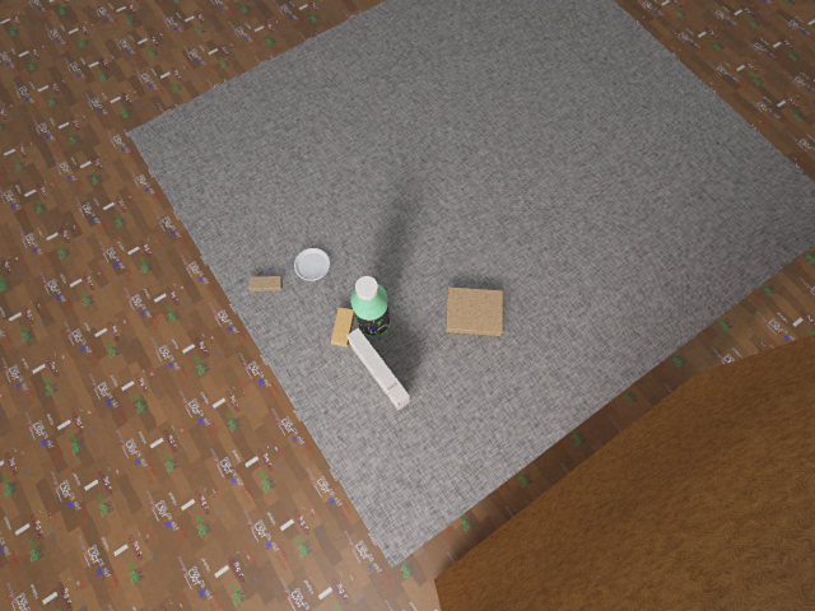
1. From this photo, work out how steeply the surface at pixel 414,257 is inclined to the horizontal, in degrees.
approx. 0 deg
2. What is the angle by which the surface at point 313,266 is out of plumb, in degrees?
approx. 90 deg
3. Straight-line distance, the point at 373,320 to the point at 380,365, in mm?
approx. 68 mm
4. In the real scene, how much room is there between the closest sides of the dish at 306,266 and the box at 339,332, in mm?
approx. 66 mm
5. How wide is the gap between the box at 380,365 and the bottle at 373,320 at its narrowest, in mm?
approx. 10 mm
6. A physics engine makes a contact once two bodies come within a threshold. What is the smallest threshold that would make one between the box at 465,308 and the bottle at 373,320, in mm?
approx. 94 mm
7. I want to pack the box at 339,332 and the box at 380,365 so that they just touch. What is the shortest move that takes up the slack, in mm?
approx. 7 mm
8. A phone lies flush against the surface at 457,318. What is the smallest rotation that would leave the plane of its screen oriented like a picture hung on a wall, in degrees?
approx. 90 deg
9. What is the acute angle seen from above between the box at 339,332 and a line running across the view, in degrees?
approx. 80 deg
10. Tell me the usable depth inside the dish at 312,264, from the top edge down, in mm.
approx. 8 mm
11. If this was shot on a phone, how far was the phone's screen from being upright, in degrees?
approx. 71 deg
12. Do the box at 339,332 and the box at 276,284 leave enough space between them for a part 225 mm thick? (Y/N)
N
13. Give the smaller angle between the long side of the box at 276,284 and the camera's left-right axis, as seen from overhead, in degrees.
approx. 2 deg
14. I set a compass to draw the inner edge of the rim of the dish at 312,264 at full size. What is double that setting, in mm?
approx. 57 mm
